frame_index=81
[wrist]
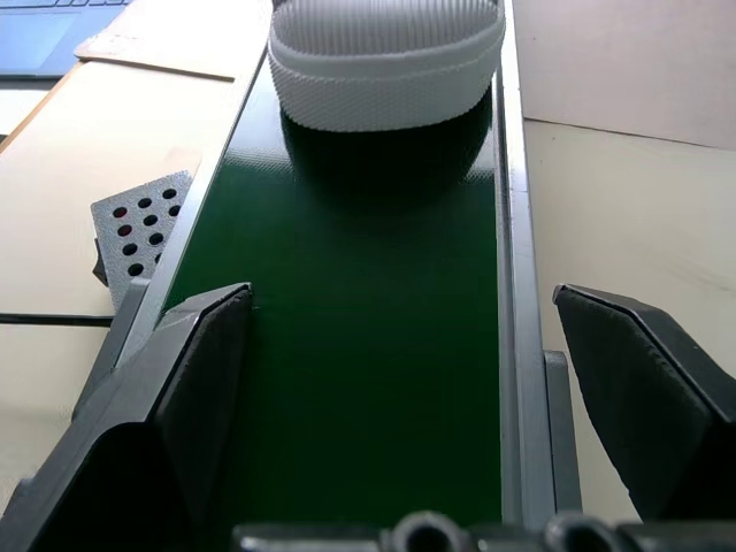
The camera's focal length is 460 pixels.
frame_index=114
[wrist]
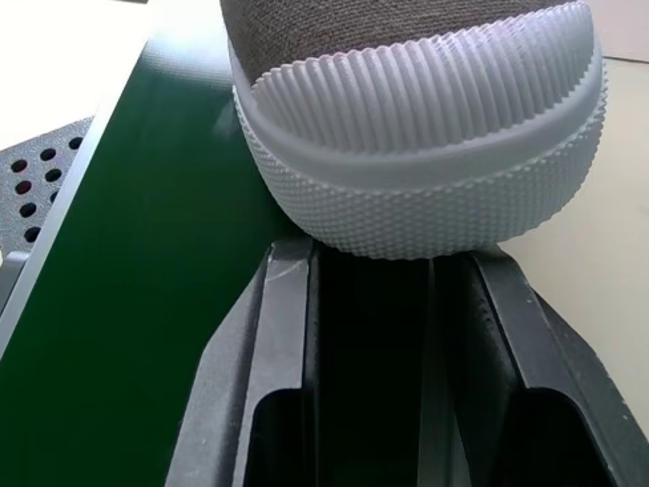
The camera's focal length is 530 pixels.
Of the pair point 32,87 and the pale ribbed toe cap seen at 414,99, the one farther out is point 32,87.
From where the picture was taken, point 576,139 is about 6.8 cm away.
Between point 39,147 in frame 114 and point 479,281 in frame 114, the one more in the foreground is point 479,281 in frame 114.
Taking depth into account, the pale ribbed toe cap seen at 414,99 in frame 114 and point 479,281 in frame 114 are 2.7 cm apart.
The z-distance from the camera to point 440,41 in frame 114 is 6.2 cm.
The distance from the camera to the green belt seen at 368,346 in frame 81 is 10.1 cm.
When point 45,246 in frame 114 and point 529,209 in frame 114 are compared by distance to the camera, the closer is point 529,209 in frame 114.
